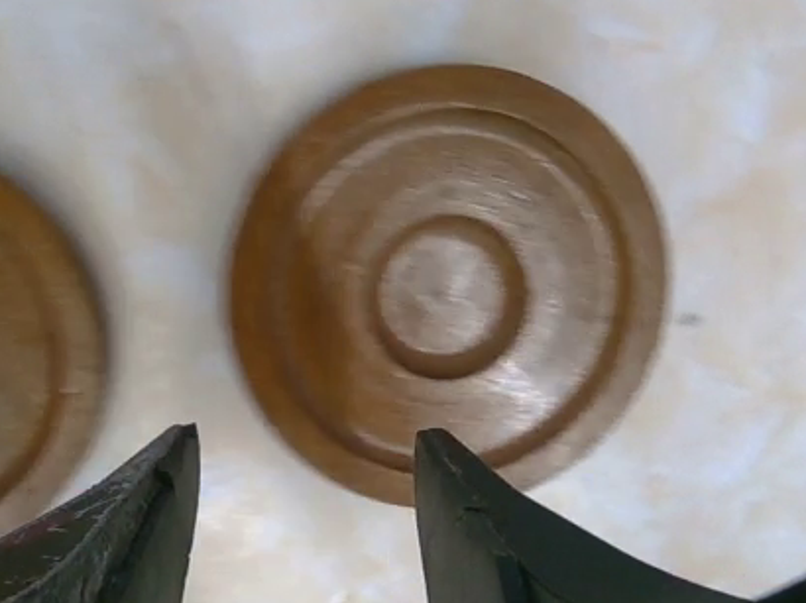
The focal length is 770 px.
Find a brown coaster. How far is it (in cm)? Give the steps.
Position in the image: (451, 264)
Edge pixels: (232, 312), (664, 250)
Apparent size = √((664 - 232)² + (312 - 250)²) = 436 px
True size ≈ 10.8 cm
Distance = focal length · true size / apparent size = 770 · 10.8 / 436 = 19.1 cm
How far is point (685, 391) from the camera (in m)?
0.207
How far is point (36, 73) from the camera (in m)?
0.183
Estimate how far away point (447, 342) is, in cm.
19.4
